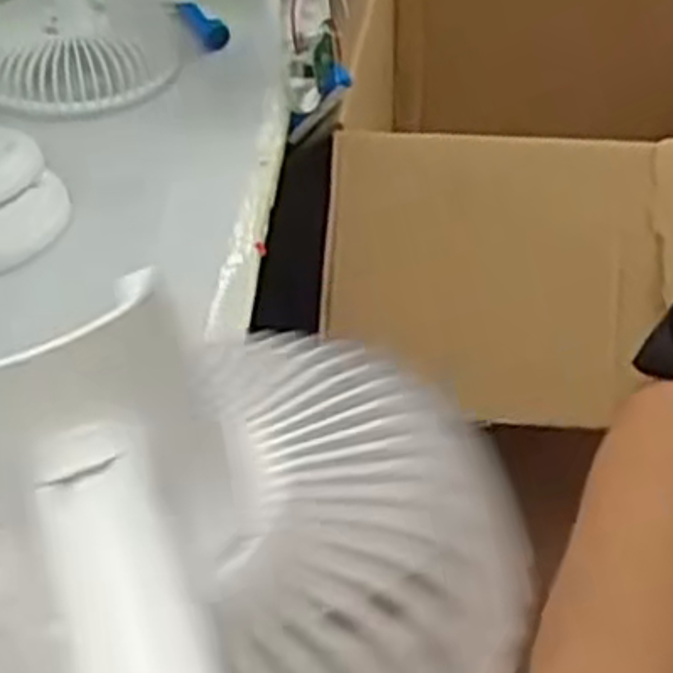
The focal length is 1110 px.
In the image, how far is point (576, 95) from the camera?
37.14 inches

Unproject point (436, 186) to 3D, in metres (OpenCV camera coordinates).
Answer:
(0.059, -0.090, 0.666)

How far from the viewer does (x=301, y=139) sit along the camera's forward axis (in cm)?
72.3

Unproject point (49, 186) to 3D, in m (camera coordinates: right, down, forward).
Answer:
(-0.155, -0.081, 0.598)

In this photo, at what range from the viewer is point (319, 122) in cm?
71.2

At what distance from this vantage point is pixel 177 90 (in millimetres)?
693

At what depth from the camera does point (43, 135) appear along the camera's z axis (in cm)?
66.5

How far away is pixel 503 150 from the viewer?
67.8 cm

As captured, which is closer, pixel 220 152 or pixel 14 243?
pixel 14 243

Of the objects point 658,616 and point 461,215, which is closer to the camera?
point 658,616

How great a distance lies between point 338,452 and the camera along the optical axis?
208mm

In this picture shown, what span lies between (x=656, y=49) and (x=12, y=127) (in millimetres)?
562

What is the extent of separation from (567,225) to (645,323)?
73 mm

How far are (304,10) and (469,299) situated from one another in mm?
200

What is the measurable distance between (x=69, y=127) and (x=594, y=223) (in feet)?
1.051

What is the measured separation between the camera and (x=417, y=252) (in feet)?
2.188

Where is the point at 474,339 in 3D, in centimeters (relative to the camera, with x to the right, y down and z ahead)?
(8.2, 0.2, 65.8)

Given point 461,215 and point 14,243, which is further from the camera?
point 461,215

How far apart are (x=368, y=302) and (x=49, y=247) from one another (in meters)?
0.192

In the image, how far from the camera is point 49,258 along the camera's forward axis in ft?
1.874

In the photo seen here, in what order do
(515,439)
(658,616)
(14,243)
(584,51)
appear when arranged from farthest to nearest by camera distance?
(584,51) > (515,439) > (14,243) > (658,616)

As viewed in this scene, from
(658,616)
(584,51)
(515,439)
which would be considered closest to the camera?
(658,616)

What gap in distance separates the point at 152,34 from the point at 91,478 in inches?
23.18
